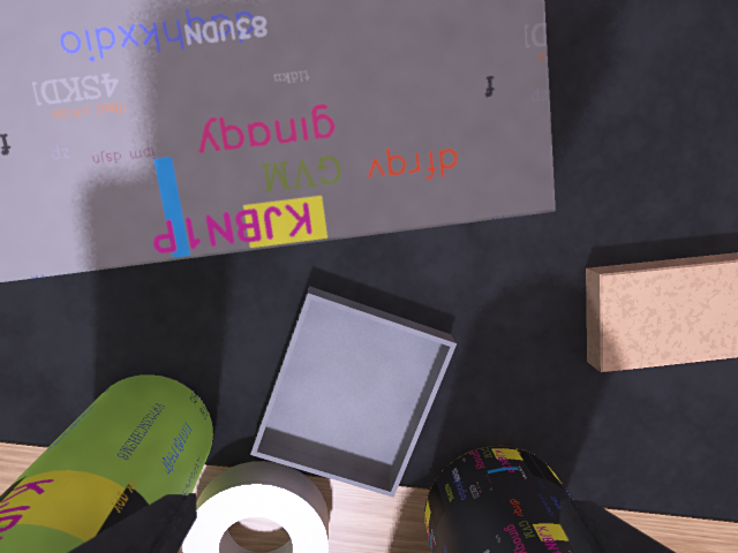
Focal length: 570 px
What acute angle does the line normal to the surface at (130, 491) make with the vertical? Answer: ~90°.
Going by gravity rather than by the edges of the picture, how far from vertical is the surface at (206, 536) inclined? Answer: ~90°.
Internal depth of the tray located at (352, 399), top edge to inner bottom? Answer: ~1 centimetre.
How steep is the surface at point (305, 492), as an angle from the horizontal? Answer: ~90°.
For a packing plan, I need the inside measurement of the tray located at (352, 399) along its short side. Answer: ~6 centimetres.
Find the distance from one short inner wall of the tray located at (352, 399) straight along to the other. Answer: ~7 centimetres.
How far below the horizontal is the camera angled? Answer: ~78°.
